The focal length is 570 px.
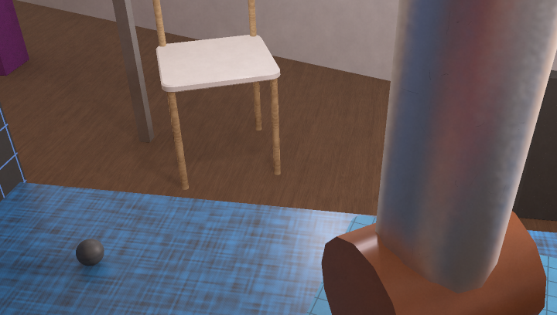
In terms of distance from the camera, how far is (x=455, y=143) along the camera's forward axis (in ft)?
0.926

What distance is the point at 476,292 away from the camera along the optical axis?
1.133ft

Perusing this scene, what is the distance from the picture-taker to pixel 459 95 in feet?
0.880

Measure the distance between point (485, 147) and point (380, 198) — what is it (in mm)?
85

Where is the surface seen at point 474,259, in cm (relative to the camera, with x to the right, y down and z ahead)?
(11.4, 5.9, 32.8)

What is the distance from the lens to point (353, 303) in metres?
0.379

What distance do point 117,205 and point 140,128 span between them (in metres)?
1.951

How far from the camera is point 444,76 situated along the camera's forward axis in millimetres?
267

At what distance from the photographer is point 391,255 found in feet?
1.129

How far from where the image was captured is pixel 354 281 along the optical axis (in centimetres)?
36.7

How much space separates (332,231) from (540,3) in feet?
1.322

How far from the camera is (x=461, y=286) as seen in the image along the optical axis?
33.8 centimetres

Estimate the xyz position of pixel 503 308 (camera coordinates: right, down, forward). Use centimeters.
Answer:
(14.1, 9.5, 35.4)

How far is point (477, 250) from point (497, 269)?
39 mm
